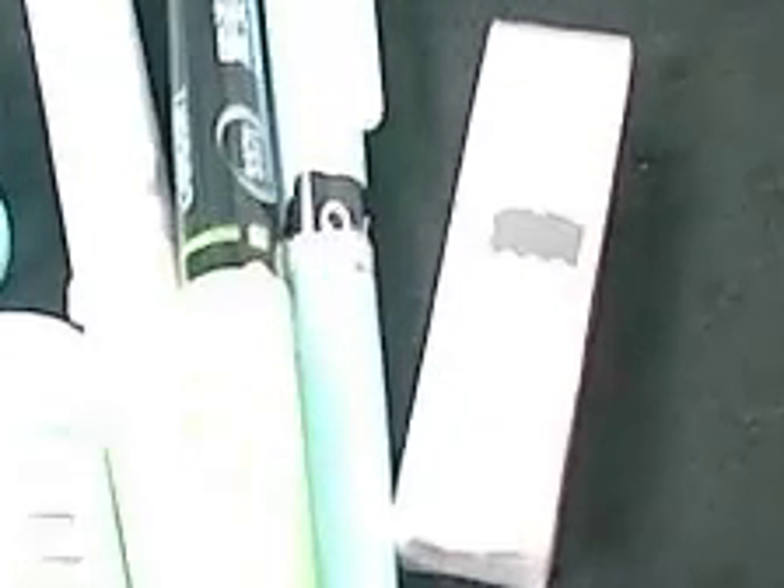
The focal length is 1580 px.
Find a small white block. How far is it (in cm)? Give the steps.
Position in the image: (519, 295)
Opposite edges: (466, 578), (556, 29)
Size in pixels = √((556 - 466)² + (578 - 29)²) = 556 px
Real size ≈ 6.3 cm
Distance from the camera = focal length × real size / size in pixels = 1580 × 6.3 / 556 = 17.9 cm
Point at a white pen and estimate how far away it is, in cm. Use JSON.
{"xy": [68, 15], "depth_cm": 17.7}
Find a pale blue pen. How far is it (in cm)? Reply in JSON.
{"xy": [316, 124], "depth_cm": 17.6}
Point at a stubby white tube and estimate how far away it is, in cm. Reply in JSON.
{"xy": [33, 575], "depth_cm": 15.7}
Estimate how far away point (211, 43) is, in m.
0.18
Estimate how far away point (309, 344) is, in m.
0.17
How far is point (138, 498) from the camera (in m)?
0.16
